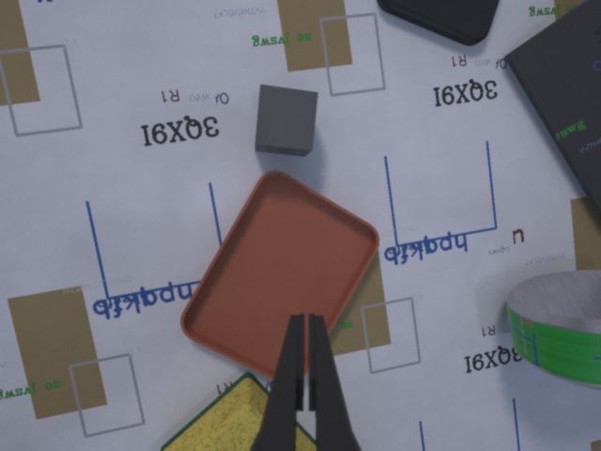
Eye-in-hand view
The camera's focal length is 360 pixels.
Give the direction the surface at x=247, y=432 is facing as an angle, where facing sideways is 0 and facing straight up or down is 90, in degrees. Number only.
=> 90
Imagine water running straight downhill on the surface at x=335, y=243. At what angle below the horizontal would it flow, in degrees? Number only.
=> 0
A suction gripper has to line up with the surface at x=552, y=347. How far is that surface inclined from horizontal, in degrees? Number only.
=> 70
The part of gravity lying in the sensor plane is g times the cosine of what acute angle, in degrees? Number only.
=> 81
